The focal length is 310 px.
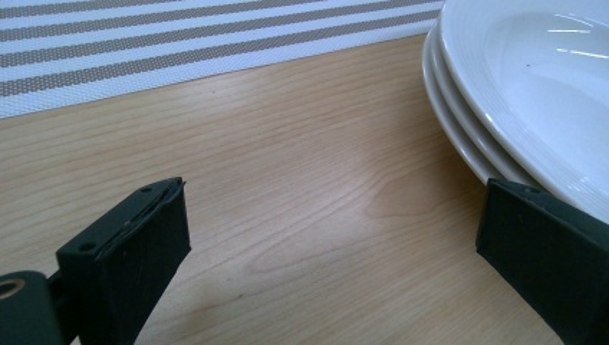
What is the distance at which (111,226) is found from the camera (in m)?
0.06

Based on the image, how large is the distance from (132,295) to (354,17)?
24.2 cm

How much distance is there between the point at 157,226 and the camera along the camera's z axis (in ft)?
0.24

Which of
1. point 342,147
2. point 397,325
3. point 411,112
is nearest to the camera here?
point 397,325

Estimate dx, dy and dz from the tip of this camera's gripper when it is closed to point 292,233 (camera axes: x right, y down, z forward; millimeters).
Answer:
(-15, 19, 23)

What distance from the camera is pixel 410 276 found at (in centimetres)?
13.4

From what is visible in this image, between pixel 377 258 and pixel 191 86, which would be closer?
pixel 377 258

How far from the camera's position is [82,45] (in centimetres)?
17.8

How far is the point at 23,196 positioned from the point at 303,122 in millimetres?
129

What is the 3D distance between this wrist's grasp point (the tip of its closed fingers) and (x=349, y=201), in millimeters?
39

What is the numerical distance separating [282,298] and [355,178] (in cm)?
6.8

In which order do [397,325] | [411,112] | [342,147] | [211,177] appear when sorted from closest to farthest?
1. [397,325]
2. [211,177]
3. [342,147]
4. [411,112]

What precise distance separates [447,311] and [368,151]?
84mm

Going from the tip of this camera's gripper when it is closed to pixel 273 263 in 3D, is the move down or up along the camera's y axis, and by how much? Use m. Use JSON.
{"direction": "down", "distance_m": 0.030}

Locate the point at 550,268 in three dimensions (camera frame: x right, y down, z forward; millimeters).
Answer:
(54, 21, 68)

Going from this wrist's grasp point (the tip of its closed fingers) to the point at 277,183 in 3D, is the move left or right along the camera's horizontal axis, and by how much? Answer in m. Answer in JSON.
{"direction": "left", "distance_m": 0.022}

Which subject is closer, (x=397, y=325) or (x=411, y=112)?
(x=397, y=325)

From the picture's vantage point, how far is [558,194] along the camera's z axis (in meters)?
0.10

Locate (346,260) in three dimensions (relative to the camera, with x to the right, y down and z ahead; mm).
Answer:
(18, 38, 134)

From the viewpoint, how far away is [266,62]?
19.5 centimetres

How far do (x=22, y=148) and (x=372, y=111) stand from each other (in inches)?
6.90

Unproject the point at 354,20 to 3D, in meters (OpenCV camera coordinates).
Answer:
(0.038, -0.117, 0.240)

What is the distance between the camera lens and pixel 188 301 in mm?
116

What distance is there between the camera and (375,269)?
13.3cm

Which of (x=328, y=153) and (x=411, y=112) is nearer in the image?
(x=328, y=153)

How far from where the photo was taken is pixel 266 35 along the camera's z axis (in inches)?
8.32

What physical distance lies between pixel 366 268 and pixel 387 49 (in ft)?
0.53
